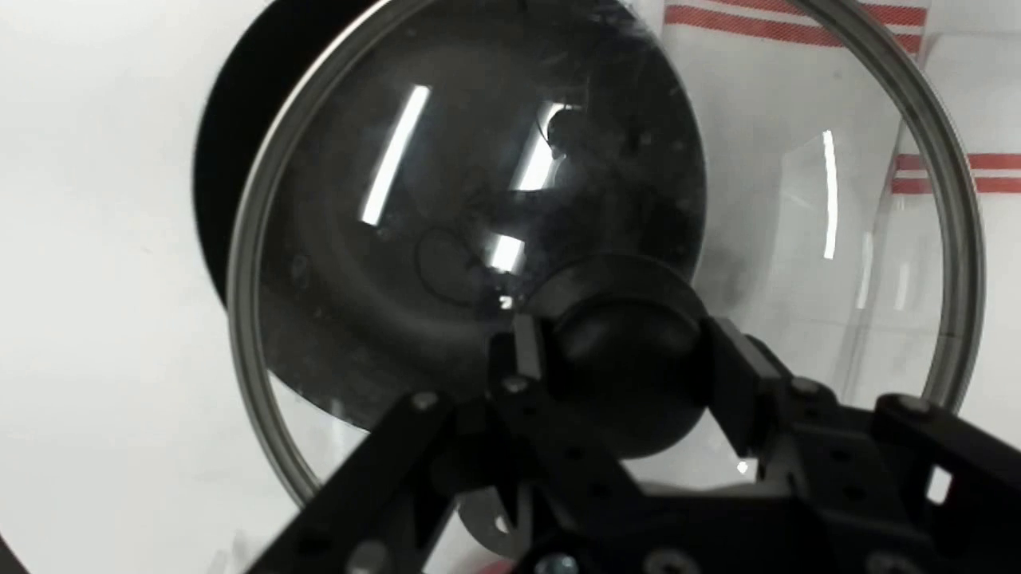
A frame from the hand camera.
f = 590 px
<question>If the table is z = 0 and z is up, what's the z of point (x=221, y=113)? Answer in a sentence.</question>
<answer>Relative to the table, the height of point (x=221, y=113) is 11.0 cm.</answer>
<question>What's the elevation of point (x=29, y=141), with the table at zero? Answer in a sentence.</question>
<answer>Relative to the table, the height of point (x=29, y=141) is 0.0 cm.</answer>
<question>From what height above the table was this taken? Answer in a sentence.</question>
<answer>The camera is 39.4 cm above the table.</answer>
